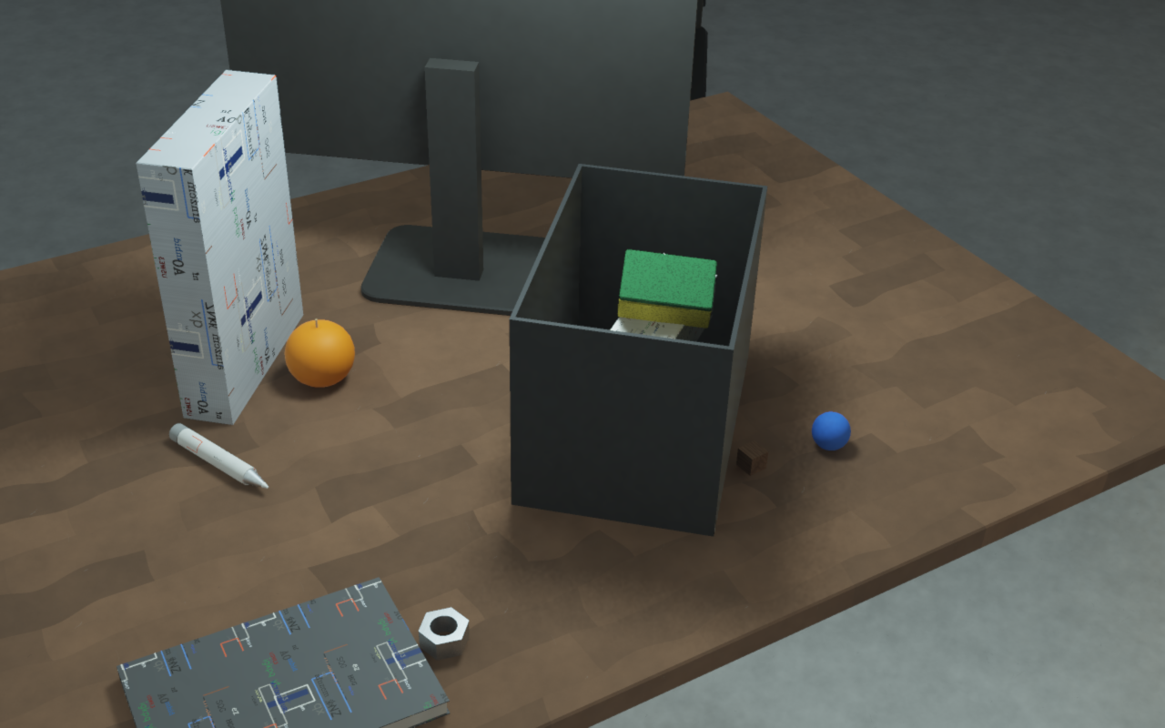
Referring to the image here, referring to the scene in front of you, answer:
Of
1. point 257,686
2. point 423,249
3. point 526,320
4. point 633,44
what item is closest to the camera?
point 257,686

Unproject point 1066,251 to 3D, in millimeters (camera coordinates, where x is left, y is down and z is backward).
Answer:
(-1152, -268, -3318)

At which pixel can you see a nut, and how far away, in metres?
(443,642), 1.191 metres

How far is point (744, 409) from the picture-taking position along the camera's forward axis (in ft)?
4.912

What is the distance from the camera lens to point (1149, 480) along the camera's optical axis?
8.686 ft

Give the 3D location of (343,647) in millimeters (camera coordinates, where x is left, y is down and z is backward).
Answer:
(204, 242, -1190)

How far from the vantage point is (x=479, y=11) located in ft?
4.919

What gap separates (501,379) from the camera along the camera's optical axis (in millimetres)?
1531

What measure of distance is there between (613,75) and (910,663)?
120.0cm

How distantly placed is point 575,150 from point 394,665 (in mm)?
659

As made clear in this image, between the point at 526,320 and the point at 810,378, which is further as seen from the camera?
the point at 810,378

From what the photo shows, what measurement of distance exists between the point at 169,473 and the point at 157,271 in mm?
203

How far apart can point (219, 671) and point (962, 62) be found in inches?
139.88

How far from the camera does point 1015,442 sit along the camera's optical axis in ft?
4.794

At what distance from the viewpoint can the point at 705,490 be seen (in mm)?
1303

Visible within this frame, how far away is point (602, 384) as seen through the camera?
1.257m

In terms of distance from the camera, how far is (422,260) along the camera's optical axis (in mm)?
1705

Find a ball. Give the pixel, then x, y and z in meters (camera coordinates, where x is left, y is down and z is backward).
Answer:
(831, 430), at (-0.253, 0.068, -1.418)

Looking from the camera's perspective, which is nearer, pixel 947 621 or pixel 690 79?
pixel 690 79
